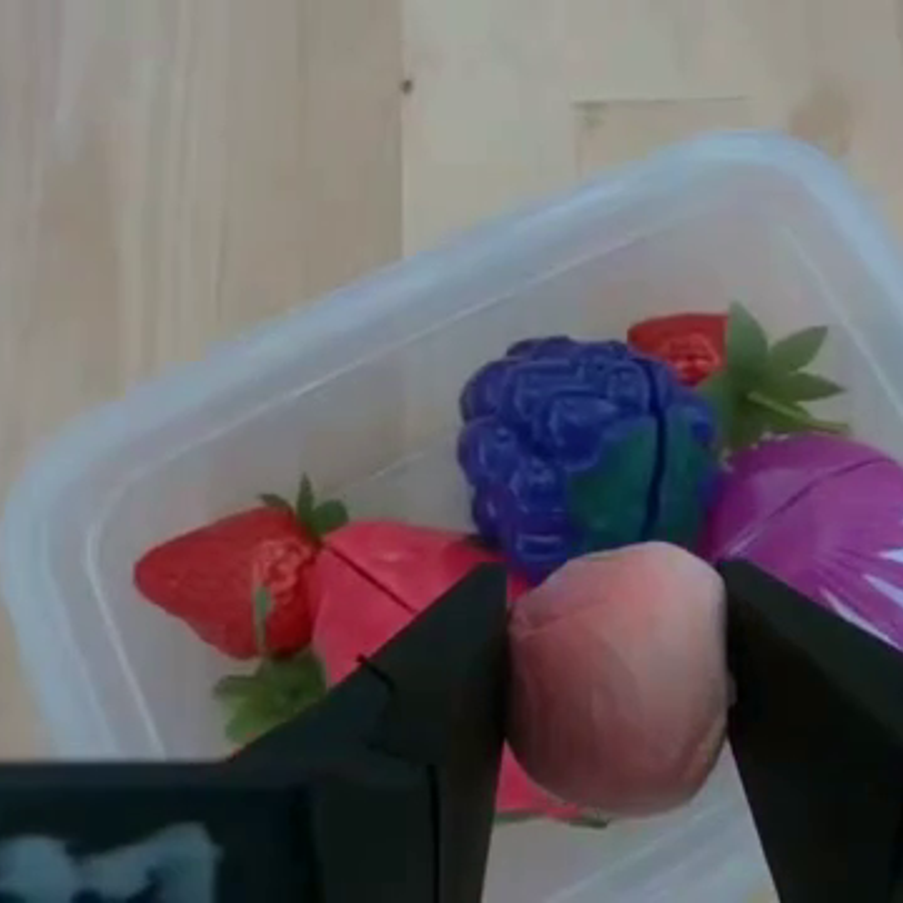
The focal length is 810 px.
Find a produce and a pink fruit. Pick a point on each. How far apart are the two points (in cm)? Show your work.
Produce: at (585, 435), depth: about 14.3 cm
Pink fruit: at (618, 628), depth: about 8.7 cm
Gap in the image plane: about 2.2 cm
Depth gap = 14.3 - 8.7 = 5.6 cm
Straight-line distance = sqrt(gap in the image plane^2 + depth gap^2) = sqrt(2.2^2 + 5.6^2) = 6.0 cm
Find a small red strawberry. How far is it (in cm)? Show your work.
Position in the image: (239, 555)
Edge pixels: (227, 517), (290, 656)
Size in pixels = sqrt((290 - 227)^2 + (656 - 517)^2) = 153 px
Actual size: about 3.2 cm
Distance from the camera = focal length * actual size / size in pixels = 810 * 3.2 / 153 = 16.9 cm
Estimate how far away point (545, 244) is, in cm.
15.9
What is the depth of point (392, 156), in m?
0.216
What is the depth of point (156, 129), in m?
0.217
